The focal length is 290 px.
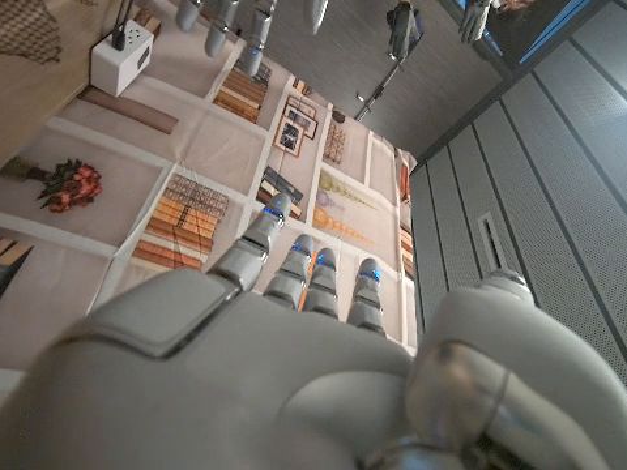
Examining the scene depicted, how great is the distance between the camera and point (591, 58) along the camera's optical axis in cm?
133.1

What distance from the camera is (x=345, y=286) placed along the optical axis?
659mm

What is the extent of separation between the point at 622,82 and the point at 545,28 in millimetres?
540

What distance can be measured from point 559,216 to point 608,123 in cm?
41.6

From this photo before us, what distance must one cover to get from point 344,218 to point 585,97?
1.42m

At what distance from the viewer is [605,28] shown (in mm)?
1330

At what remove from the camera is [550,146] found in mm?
1332

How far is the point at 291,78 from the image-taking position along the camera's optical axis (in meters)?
0.89

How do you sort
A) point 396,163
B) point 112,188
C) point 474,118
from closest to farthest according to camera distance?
point 112,188 < point 396,163 < point 474,118

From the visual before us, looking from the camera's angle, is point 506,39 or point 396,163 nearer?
point 396,163

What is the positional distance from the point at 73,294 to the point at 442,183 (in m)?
1.92

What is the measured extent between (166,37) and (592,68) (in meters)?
1.80

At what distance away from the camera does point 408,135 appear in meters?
2.05

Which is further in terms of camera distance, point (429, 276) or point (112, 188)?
point (429, 276)

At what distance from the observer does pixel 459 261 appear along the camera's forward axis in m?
1.52

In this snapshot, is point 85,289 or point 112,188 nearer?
point 85,289

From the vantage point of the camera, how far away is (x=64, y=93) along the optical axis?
0.53 m

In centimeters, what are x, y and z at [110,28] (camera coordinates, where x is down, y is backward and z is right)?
(-34.6, -57.6, -36.5)

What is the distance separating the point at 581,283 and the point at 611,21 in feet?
4.06

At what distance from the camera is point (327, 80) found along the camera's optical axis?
6.073 feet

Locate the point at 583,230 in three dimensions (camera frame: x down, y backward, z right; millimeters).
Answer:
(-16, -1069, 1079)

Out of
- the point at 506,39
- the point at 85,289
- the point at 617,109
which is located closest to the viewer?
the point at 85,289

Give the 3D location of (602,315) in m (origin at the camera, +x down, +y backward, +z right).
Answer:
(0.259, -0.919, 1.011)
